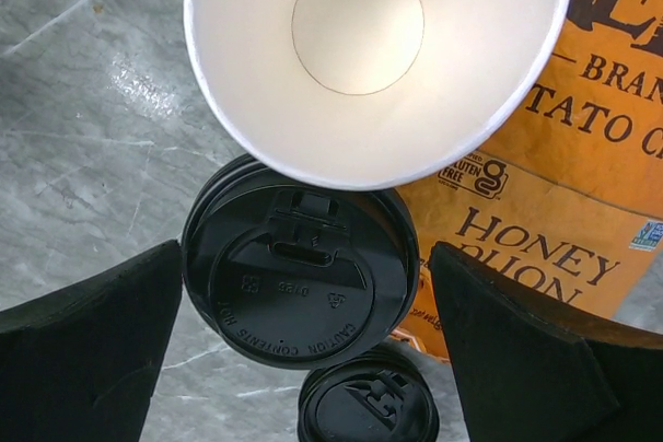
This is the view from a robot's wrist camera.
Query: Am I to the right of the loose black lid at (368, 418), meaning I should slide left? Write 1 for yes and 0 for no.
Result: 0
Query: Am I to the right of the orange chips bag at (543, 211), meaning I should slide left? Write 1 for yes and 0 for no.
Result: 0
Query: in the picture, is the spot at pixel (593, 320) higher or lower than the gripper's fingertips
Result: The spot at pixel (593, 320) is lower in the picture.
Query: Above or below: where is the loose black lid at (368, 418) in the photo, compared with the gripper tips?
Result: In the photo, the loose black lid at (368, 418) is below the gripper tips.
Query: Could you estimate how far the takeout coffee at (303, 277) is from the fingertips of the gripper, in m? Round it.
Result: It's 0.01 m.
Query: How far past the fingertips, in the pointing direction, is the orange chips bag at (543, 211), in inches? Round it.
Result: Around 2 in forward.
